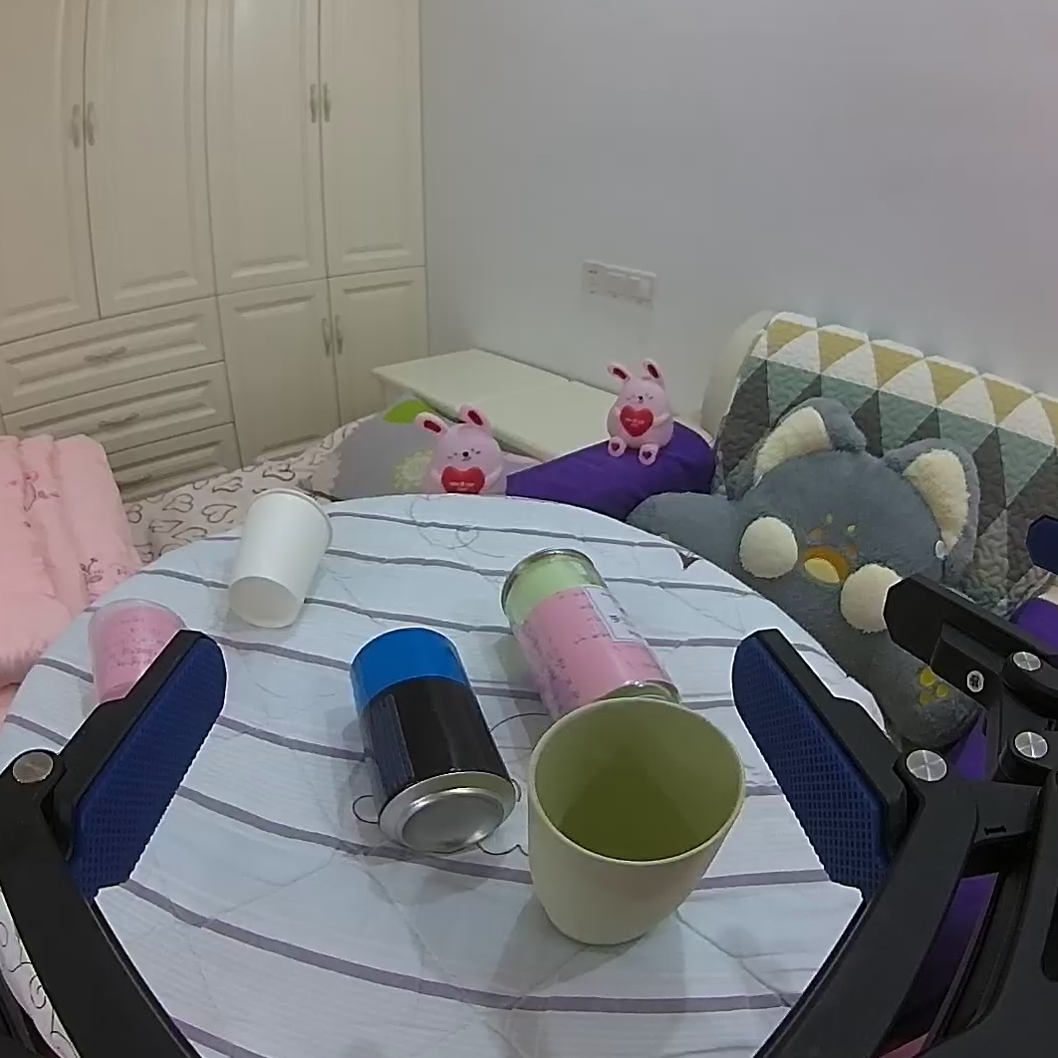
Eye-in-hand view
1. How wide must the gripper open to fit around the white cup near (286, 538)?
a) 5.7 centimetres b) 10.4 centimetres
a) 5.7 centimetres
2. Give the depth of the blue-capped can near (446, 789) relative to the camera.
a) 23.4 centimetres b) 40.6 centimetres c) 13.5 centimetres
a) 23.4 centimetres
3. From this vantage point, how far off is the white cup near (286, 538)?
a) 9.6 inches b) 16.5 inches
b) 16.5 inches
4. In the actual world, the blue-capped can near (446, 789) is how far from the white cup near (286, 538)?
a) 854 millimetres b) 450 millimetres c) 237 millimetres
c) 237 millimetres
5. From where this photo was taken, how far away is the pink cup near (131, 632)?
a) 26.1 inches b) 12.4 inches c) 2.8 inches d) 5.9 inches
b) 12.4 inches
